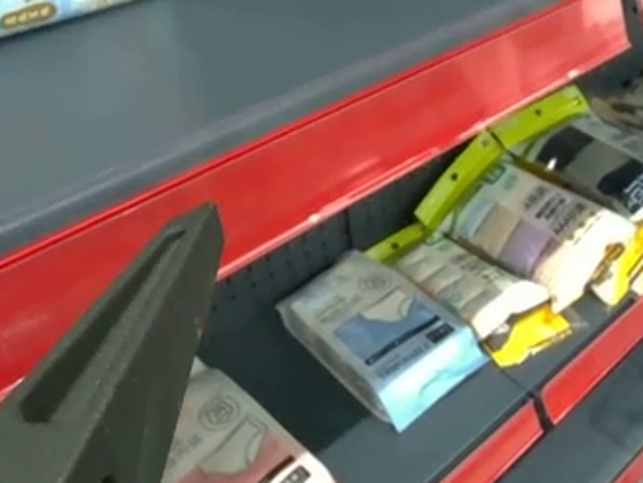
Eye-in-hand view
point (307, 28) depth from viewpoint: 309 mm.
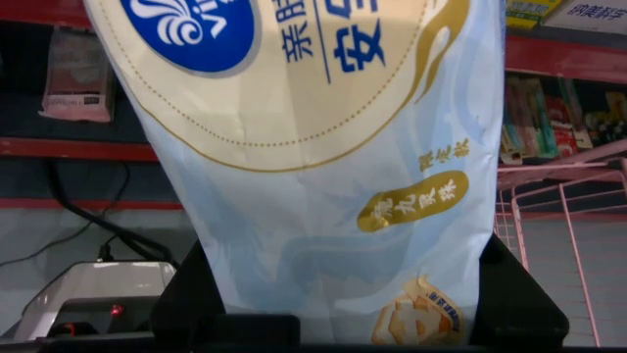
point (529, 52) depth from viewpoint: 371 mm.
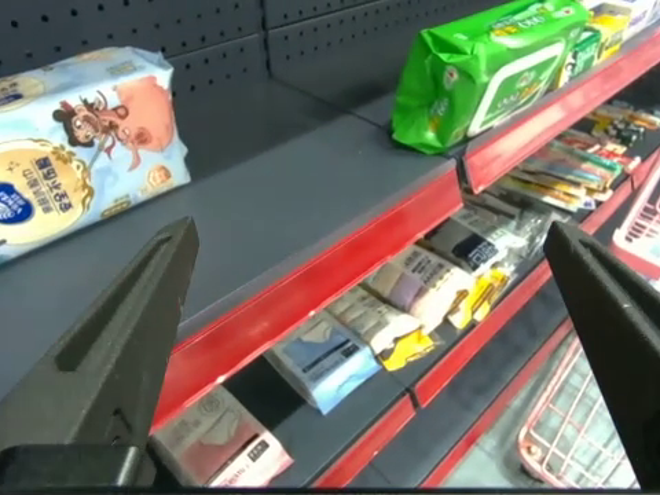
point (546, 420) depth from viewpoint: 1154 mm.
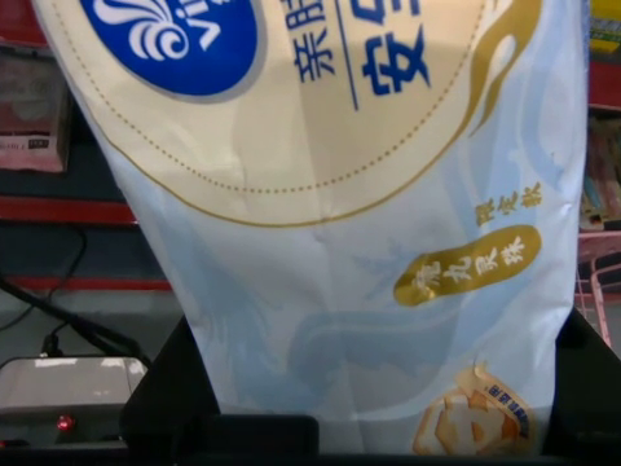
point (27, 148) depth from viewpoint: 669 mm.
